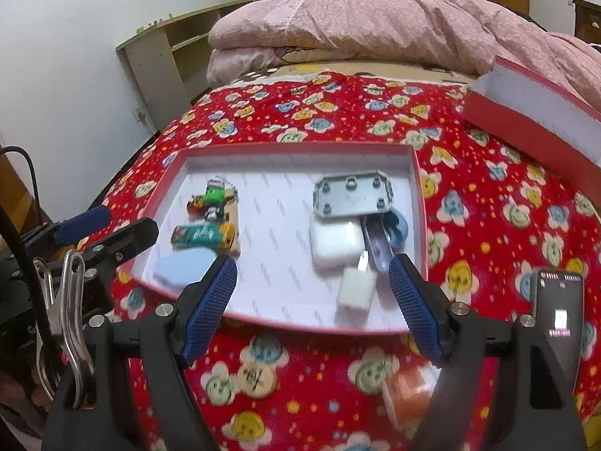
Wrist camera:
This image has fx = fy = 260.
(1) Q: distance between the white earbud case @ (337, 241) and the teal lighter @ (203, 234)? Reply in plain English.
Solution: Straight-line distance, the white earbud case @ (337, 241) to the teal lighter @ (203, 234): 12.6 centimeters.
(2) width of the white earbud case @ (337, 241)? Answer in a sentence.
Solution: The width across the white earbud case @ (337, 241) works out to 4.3 centimeters.
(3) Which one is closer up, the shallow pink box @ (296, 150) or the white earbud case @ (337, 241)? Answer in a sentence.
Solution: Comparing the shallow pink box @ (296, 150) with the white earbud case @ (337, 241), the nearer to the camera is the white earbud case.
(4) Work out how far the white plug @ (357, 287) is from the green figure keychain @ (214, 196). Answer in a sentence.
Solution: Measured in 3D, the distance from the white plug @ (357, 287) to the green figure keychain @ (214, 196) is 16.7 centimeters.
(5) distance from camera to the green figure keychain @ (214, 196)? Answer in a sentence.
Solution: In camera coordinates, the green figure keychain @ (214, 196) has a depth of 25.0 centimeters.
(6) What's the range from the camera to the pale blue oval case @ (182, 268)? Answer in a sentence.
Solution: The pale blue oval case @ (182, 268) lies at roughly 21.2 centimeters from the camera.
